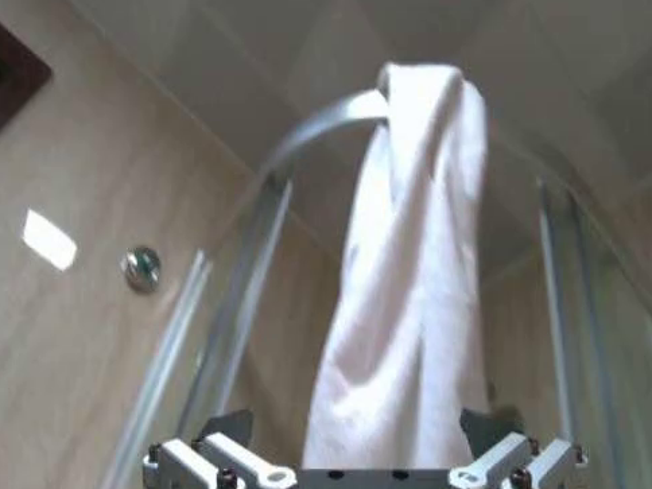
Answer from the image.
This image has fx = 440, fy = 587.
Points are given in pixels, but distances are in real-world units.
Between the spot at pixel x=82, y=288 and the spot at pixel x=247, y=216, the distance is 0.41 meters.
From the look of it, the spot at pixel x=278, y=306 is 1.42 meters from the camera.
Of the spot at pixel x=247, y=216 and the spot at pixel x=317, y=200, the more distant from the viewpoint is the spot at pixel x=317, y=200.
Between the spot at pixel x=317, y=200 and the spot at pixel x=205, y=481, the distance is 1.38 meters.
